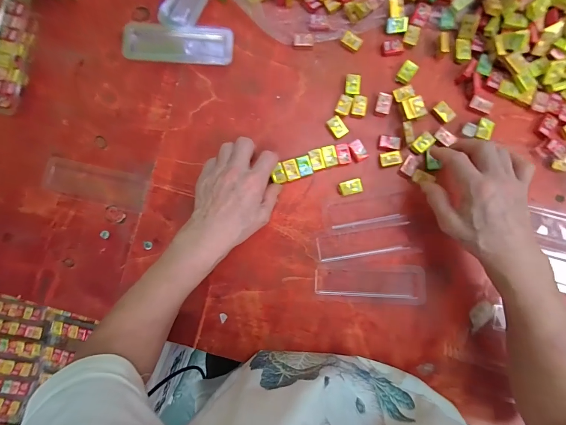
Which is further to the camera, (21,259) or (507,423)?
(21,259)

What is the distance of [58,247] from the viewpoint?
0.36 m

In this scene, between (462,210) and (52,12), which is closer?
(462,210)

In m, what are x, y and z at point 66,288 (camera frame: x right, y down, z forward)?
(-0.276, 0.097, 0.360)

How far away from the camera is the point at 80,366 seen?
23.8 cm

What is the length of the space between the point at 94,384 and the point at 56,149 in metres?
0.29

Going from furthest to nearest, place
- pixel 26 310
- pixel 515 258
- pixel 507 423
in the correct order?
pixel 26 310, pixel 507 423, pixel 515 258

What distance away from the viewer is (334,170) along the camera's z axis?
1.176ft

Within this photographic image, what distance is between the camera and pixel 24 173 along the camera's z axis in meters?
0.37

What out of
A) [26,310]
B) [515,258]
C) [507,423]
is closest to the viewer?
[515,258]

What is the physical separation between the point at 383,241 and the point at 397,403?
17.1 cm

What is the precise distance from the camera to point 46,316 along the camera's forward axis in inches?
24.54

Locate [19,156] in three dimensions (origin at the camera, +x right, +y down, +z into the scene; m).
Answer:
(-0.350, -0.075, 0.377)

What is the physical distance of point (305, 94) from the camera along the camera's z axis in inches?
14.57

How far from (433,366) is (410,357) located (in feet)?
0.10

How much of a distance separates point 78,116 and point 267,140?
0.826 ft

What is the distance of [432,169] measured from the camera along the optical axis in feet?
1.16

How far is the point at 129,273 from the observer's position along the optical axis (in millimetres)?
362

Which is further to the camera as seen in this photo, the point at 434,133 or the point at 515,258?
the point at 434,133

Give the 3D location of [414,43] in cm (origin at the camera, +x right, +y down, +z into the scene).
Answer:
(17.0, -21.8, 36.6)

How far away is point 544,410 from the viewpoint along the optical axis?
0.27 metres

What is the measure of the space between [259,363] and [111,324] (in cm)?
15.1

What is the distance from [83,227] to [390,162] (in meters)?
0.40
